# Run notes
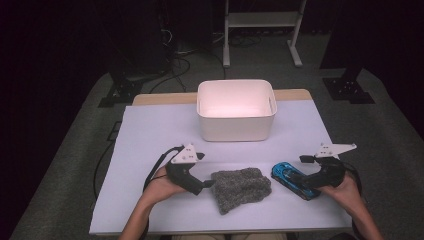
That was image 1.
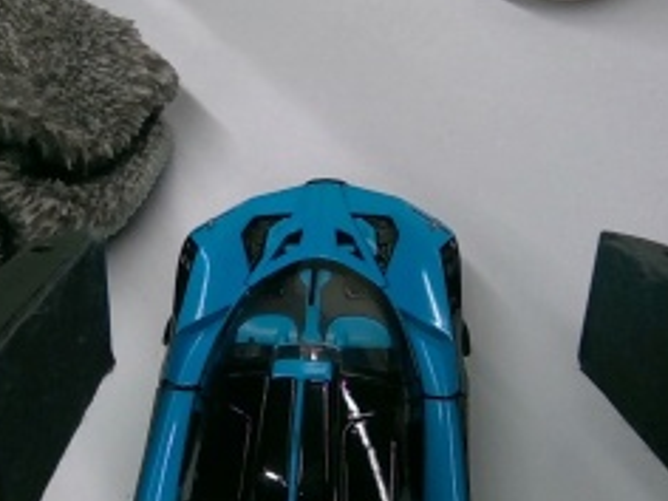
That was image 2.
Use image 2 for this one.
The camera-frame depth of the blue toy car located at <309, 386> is 12.3 cm.
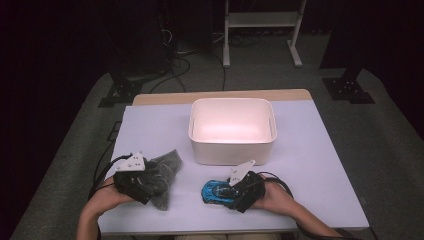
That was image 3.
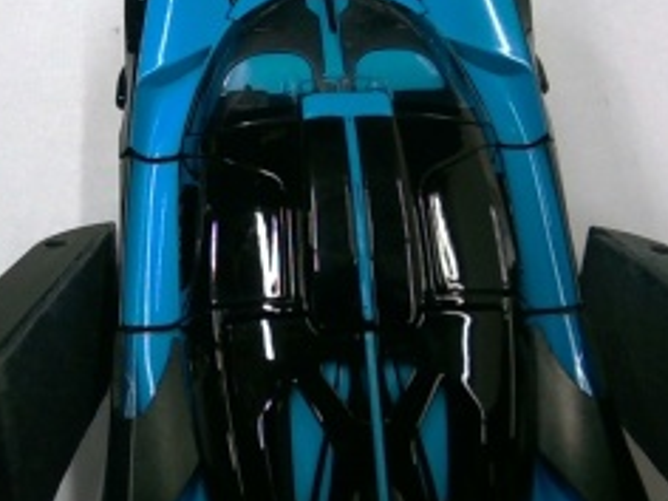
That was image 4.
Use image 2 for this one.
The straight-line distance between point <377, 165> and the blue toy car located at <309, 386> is 8.9 cm.
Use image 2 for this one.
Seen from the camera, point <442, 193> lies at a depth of 18.5 cm.
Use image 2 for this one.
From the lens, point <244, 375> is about 12.8 cm away.
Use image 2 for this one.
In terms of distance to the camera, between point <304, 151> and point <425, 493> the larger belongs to point <304, 151>.
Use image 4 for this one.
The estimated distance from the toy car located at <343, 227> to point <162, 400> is 2.7 cm.
